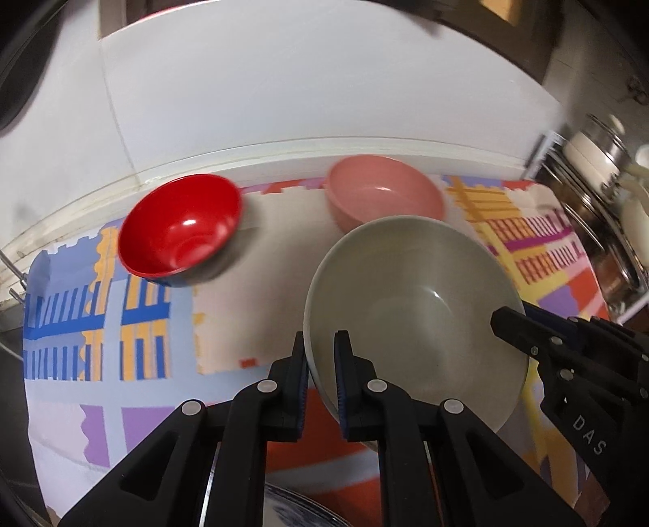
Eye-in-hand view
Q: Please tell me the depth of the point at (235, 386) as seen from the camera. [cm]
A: 17.1cm.
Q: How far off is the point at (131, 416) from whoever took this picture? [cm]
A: 14.0cm.
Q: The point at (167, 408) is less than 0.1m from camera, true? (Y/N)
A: N.
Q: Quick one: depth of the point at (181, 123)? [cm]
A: 20.0cm.
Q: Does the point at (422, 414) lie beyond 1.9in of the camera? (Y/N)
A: Y.
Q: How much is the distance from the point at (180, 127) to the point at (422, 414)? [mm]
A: 307mm.
